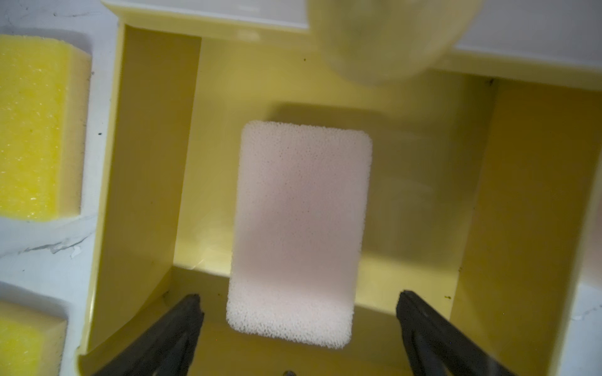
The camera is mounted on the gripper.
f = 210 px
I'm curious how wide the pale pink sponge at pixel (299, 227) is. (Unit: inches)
2.8 inches
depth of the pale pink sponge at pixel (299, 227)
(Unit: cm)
11.5 centimeters
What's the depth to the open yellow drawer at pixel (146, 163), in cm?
11.1 centimeters
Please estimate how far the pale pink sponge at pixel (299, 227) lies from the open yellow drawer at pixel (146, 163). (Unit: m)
0.087 meters
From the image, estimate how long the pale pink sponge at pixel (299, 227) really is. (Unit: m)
0.111 meters
